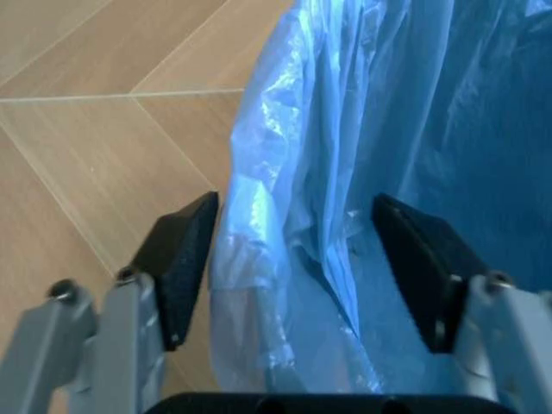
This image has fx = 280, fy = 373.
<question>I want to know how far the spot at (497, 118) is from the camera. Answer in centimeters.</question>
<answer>Somewhere near 19.7 cm.</answer>
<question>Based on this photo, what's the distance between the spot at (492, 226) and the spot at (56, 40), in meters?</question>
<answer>Around 0.604 m, point to point.</answer>
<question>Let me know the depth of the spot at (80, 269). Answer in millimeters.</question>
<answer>Roughly 338 mm from the viewpoint.</answer>
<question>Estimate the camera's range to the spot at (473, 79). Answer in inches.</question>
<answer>Maybe 7.7 in.</answer>
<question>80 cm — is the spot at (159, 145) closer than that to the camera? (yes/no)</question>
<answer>yes</answer>
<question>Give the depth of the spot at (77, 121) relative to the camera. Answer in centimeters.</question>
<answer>40.0 cm or so.</answer>
